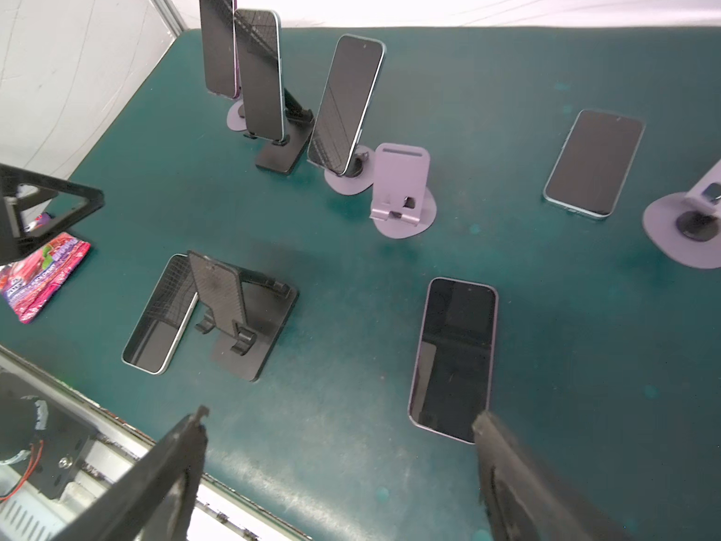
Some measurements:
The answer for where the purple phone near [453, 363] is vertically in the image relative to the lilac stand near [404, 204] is down.
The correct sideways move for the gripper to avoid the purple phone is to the left.
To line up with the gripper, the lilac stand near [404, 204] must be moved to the left in this image.
